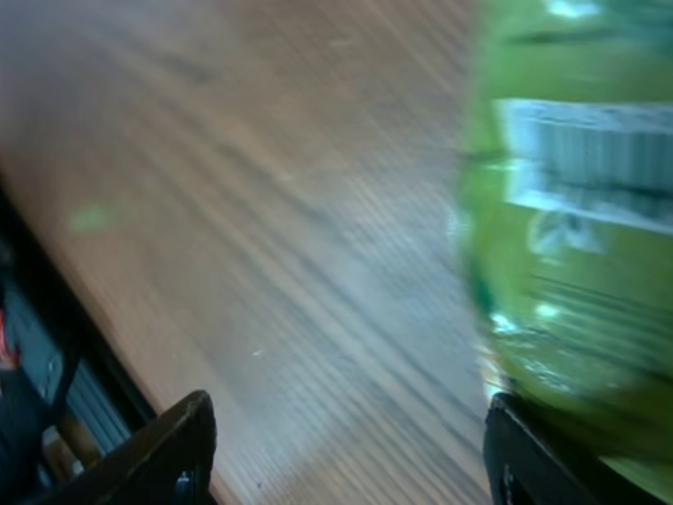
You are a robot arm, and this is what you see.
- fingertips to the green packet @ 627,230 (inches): 2.6
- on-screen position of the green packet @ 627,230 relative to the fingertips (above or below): above
